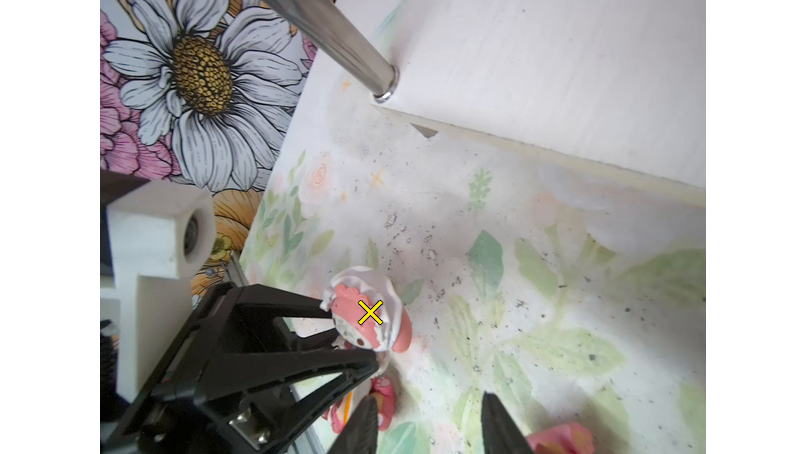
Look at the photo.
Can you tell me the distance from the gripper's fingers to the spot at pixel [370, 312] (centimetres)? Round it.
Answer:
Roughly 6 centimeters.
